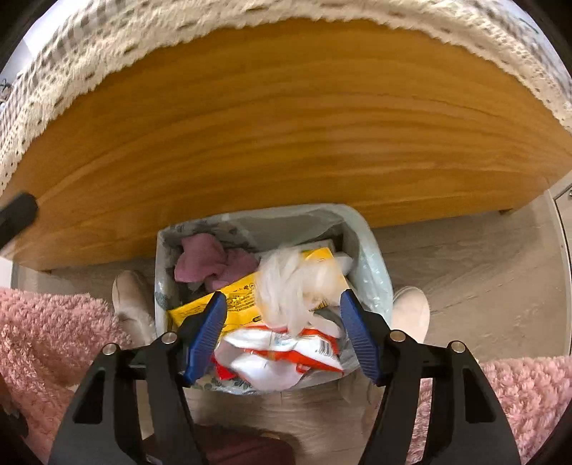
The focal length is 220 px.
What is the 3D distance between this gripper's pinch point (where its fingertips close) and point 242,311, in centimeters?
9.3

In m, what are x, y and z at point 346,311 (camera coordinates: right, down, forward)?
(0.031, 0.037, 0.102)

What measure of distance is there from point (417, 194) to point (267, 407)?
1.503 feet

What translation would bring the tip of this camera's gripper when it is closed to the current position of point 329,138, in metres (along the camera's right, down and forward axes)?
(0.032, -0.109, 0.019)

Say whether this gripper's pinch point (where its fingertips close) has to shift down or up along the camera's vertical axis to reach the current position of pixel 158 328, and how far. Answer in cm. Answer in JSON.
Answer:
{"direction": "down", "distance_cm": 8.0}

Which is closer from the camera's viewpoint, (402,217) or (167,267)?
(167,267)

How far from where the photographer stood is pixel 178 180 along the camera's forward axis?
0.173m

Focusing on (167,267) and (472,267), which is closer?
(167,267)

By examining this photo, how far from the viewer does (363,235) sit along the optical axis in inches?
8.82

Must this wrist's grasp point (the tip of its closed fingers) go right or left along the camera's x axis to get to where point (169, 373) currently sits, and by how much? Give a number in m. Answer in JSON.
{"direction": "left", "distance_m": 0.038}

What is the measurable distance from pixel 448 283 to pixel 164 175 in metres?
0.535

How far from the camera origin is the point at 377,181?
21.3 centimetres

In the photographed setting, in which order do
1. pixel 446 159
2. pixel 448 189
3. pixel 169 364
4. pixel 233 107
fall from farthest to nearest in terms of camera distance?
pixel 448 189 > pixel 446 159 > pixel 233 107 > pixel 169 364

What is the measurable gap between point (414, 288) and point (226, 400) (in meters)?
0.442

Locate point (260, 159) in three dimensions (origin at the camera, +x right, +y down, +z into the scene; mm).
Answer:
(-19, -61, 165)

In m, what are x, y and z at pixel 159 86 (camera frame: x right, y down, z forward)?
(-0.068, -0.082, 0.085)

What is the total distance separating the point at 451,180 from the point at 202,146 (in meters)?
0.279

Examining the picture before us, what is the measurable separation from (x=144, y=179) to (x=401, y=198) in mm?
292

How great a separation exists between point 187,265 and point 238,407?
0.334 meters

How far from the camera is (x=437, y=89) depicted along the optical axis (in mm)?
94

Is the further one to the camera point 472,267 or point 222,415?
point 472,267

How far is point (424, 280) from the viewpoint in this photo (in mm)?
389

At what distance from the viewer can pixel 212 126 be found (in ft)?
0.409

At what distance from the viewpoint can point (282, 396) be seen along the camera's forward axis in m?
0.348

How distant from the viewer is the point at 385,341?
2.74 inches

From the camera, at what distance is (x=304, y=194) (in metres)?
0.227

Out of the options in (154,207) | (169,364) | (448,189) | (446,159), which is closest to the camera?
(169,364)
